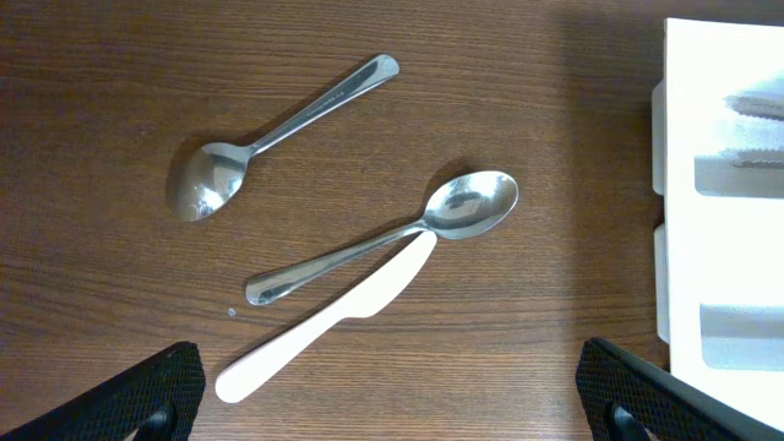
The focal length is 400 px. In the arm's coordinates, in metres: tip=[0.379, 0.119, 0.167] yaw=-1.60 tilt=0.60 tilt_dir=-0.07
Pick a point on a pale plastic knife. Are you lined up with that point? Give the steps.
Pale plastic knife: at (249, 373)
Where the gripper would land, going straight down: (384, 307)
Offset right in the image ≈ -0.089 m
Offset up in the image ≈ -0.044 m
Image right, in the arm's axes = (cos(yaw), sin(yaw)) = (cos(-1.60), sin(-1.60)) = (-0.029, -1.000)
Image up, in the arm's axes = (-sin(yaw), cos(yaw)) = (1.000, -0.029)
Move = offset right · image right + offset up · image up = -0.089 · (-0.029, -1.000) + (-0.044) · (1.000, -0.029) = (-0.041, 0.090) m
Target = tip + move = (0.379, 0.119) + (-0.041, 0.090) = (0.338, 0.209) m
Distance to move = √((-0.041)² + 0.090²) = 0.099 m
Lined up (within 0.02 m)? 0.099 ≥ 0.02, so no
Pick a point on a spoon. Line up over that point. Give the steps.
Spoon: at (474, 200)
Where the gripper would land, going straight down: (384, 307)
Offset right in the image ≈ 0.063 m
Offset up in the image ≈ 0.074 m
Image right, in the arm's axes = (cos(yaw), sin(yaw)) = (cos(-1.60), sin(-1.60)) = (-0.029, -1.000)
Image up, in the arm's axes = (-sin(yaw), cos(yaw)) = (1.000, -0.029)
Move = offset right · image right + offset up · image up = 0.063 · (-0.029, -1.000) + 0.074 · (1.000, -0.029) = (0.072, -0.065) m
Target = tip + move = (0.379, 0.119) + (0.072, -0.065) = (0.451, 0.054) m
Distance to move = √(0.072² + (-0.065)²) = 0.097 m
Lined up to begin with (within 0.02 m)? 0.097 ≥ 0.02, so no
